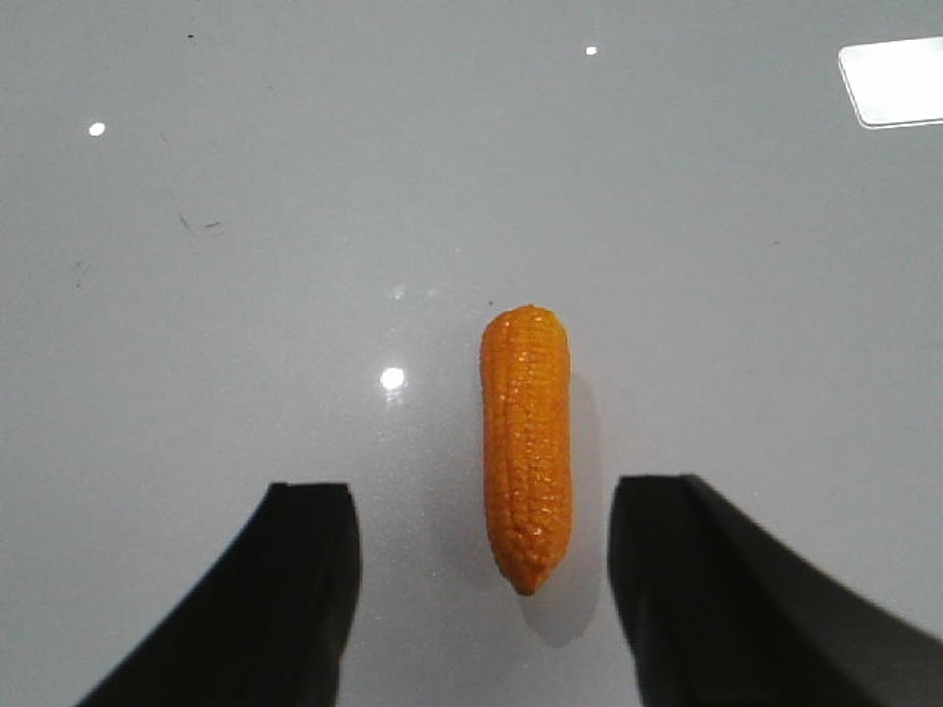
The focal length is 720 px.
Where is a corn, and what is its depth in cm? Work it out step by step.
Position in the image: (525, 354)
Edges: (524, 307), (528, 594)
Span in pixels = √((528 - 524)² + (594 - 307)²) = 287 px
Actual span ≈ 13.3 cm
Distance = focal length × actual span / span in pixels = 720 × 13.3 / 287 = 33.4 cm
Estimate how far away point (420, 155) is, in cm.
48.9
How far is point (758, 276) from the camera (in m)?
0.398
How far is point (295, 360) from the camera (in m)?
0.415
